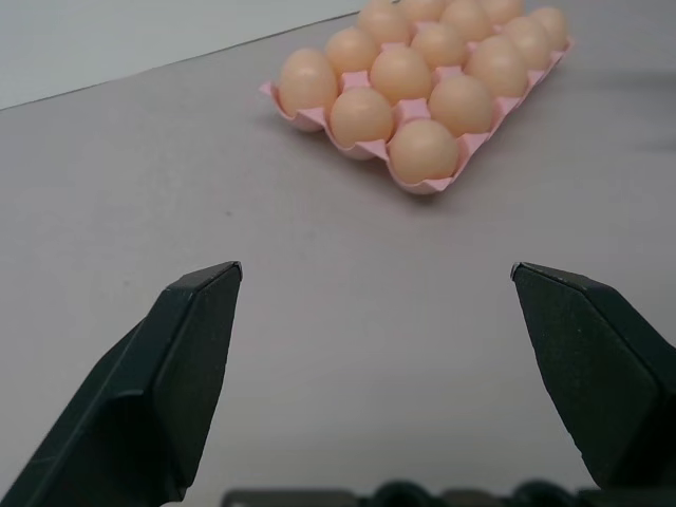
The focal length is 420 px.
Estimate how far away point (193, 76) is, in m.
0.318
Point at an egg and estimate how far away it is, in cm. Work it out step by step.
Location: (424, 148)
Edge pixels: (390, 156), (456, 144)
Size in pixels = sqrt((456 - 390)^2 + (156 - 144)^2) = 67 px
Physical size: about 3.7 cm
Distance from the camera = focal length * physical size / size in pixels = 420 * 3.7 / 67 = 23.2 cm
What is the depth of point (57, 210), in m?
0.231
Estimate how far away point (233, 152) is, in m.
0.266
